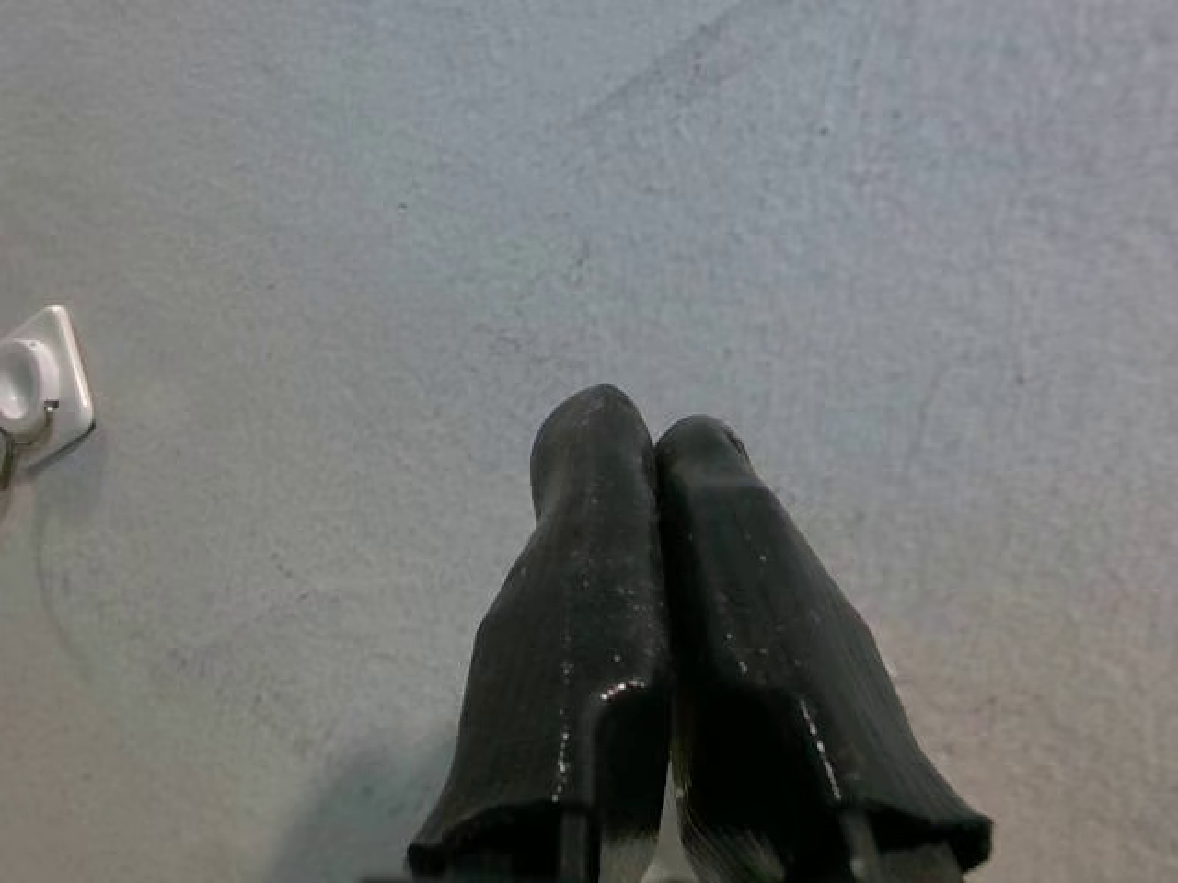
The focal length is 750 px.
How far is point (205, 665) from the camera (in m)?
0.20
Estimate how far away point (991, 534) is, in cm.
11.5
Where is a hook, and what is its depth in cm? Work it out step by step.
Pixel: (30, 376)
Endpoints: (47, 308), (47, 460)
Apparent size = 460 - 308 = 152 px
Physical size ≈ 4.5 cm
Distance = focal length × physical size / apparent size = 750 × 4.5 / 152 = 22.2 cm
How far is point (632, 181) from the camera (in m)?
0.14
